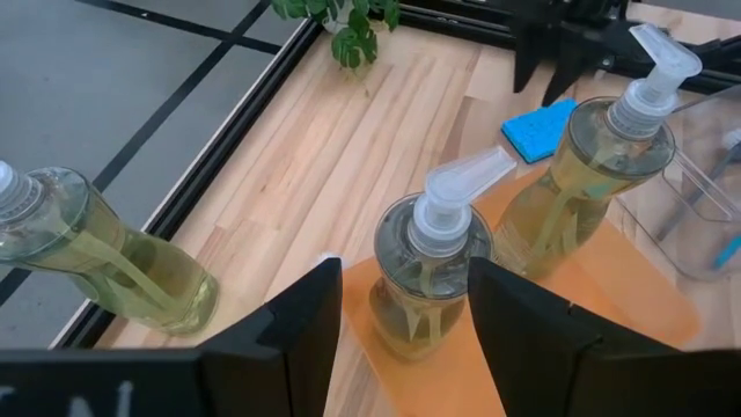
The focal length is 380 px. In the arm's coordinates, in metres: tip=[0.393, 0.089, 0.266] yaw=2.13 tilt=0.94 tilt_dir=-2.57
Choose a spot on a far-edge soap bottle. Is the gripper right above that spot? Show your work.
Far-edge soap bottle: at (616, 148)
Spot straight below the gripper: (391, 402)
Offset right in the image ≈ 0.131 m
Offset up in the image ≈ 0.107 m
Image right, in the arm's axes = (cos(yaw), sin(yaw)) = (cos(2.13), sin(2.13)) = (-0.531, 0.848)
Image up, in the arm's axes = (-sin(yaw), cos(yaw)) = (-0.848, -0.531)
Move = offset right × image right + offset up × image up = 0.131 × (-0.531, 0.848) + 0.107 × (-0.848, -0.531) = (-0.160, 0.054) m
New position = tip + move = (0.393, 0.089) + (-0.160, 0.054) = (0.233, 0.143) m
Length of the move = √((-0.160)² + 0.054²) = 0.169 m
Lined up (within 0.02 m)? 0.169 ≥ 0.02, so no
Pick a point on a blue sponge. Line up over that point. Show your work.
Blue sponge: at (534, 131)
Spot straight below the gripper: (391, 402)
Offset right in the image ≈ 0.185 m
Offset up in the image ≈ 0.298 m
Image right, in the arm's axes = (cos(yaw), sin(yaw)) = (cos(2.13), sin(2.13)) = (-0.531, 0.848)
Image up, in the arm's axes = (-sin(yaw), cos(yaw)) = (-0.848, -0.531)
Move = offset right × image right + offset up × image up = 0.185 × (-0.531, 0.848) + 0.298 × (-0.848, -0.531) = (-0.351, -0.001) m
New position = tip + move = (0.393, 0.089) + (-0.351, -0.001) = (0.042, 0.088) m
Length of the move = √((-0.351)² + (-0.001)²) = 0.351 m
Lined up to begin with (within 0.02 m)? 0.351 ≥ 0.02, so no
